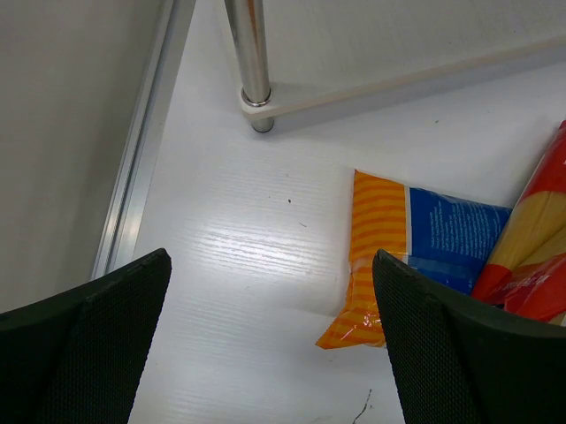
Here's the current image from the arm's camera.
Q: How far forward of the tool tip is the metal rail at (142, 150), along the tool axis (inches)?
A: I'd say 9.1 inches.
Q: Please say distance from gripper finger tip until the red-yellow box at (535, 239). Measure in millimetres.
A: Roughly 275 millimetres.
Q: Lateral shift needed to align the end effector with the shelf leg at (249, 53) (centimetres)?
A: That's 2.0 centimetres to the left.
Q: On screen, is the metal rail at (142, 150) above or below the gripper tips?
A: In the camera image, the metal rail at (142, 150) is above the gripper tips.
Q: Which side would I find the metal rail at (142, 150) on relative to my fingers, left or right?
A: Should be left.
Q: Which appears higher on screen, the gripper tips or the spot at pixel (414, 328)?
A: In the photo, the gripper tips appear higher than the spot at pixel (414, 328).
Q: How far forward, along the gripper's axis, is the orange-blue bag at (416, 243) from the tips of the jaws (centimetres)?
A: Still 9.5 centimetres.
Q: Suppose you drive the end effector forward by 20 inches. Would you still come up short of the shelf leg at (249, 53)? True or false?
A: False.
